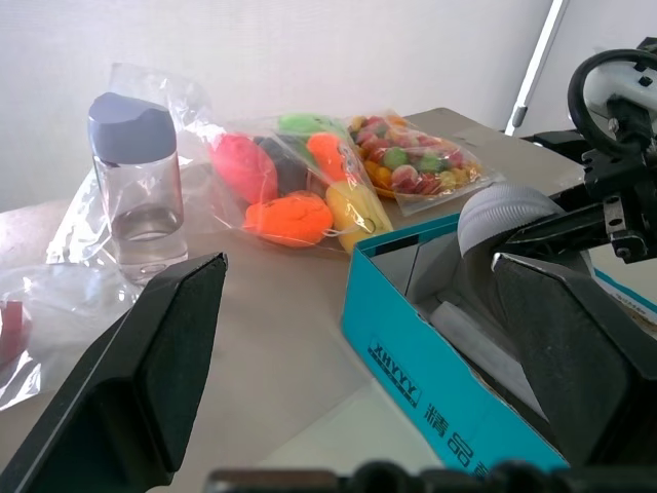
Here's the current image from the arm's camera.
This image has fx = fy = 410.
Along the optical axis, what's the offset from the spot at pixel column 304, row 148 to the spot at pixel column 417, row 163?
70 millimeters
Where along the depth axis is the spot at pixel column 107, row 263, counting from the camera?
296 millimeters
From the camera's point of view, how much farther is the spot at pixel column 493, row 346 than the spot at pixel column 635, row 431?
198 millimeters
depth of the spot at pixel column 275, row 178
362 millimeters
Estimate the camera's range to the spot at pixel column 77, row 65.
451 millimeters
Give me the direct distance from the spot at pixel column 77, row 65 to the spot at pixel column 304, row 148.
292 millimeters
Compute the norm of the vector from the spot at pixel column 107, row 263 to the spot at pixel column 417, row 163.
328 millimeters
